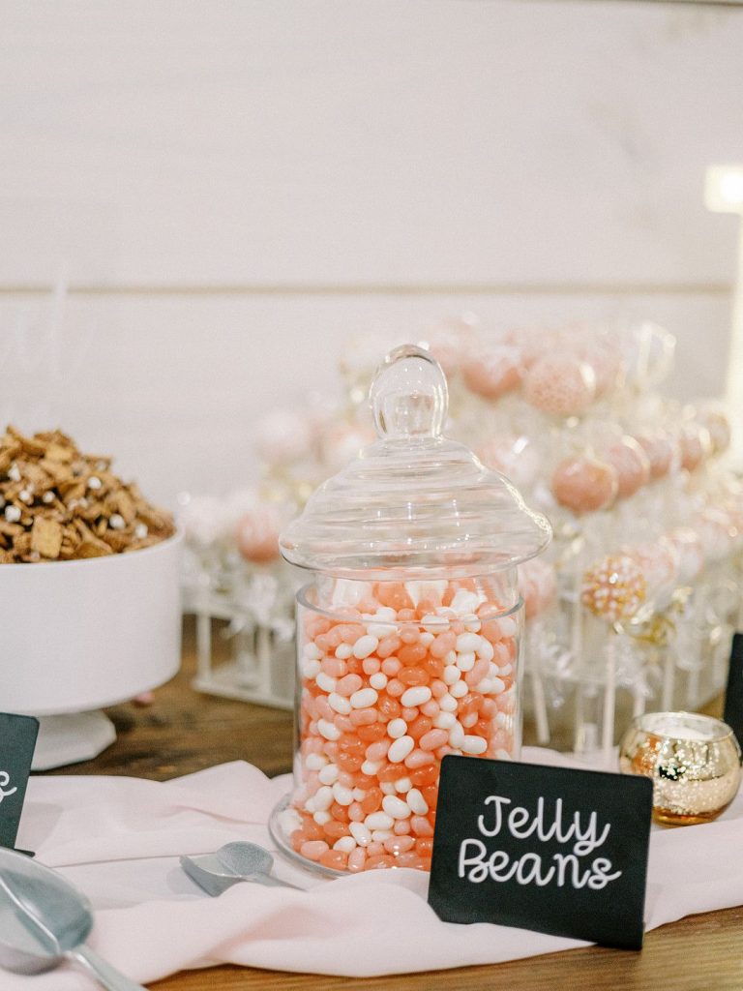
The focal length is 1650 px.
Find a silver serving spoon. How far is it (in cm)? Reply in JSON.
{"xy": [232, 867], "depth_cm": 77.6}
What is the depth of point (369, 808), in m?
0.775
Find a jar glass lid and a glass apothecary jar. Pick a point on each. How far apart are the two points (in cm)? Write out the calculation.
Jar glass lid: at (414, 494), depth ~ 75.9 cm
Glass apothecary jar: at (401, 630), depth ~ 76.3 cm
Difference across the image ~ 6.4 cm
Depth difference = 76.3 - 75.9 = 0.4 cm
Straight-line distance = sqrt(difference across the image**2 + depth difference**2) = sqrt(6.4**2 + 0.4**2) = 6.4 cm
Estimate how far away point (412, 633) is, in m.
0.762
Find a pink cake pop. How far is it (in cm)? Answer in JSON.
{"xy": [561, 384], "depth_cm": 97.6}
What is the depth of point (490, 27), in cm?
129.4
